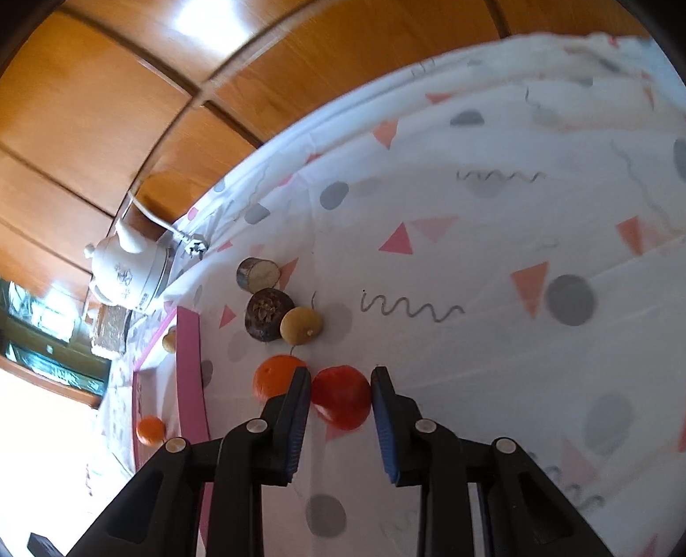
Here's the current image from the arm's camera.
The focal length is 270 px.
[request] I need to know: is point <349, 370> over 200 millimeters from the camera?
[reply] Nope.
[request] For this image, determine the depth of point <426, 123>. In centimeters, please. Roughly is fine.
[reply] 20 centimeters.
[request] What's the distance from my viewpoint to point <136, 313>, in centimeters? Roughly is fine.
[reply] 54 centimeters.
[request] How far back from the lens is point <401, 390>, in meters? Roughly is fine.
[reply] 0.14 meters.
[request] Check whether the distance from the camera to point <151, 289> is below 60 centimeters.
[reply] Yep.
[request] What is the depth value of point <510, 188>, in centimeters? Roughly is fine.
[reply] 15 centimeters.
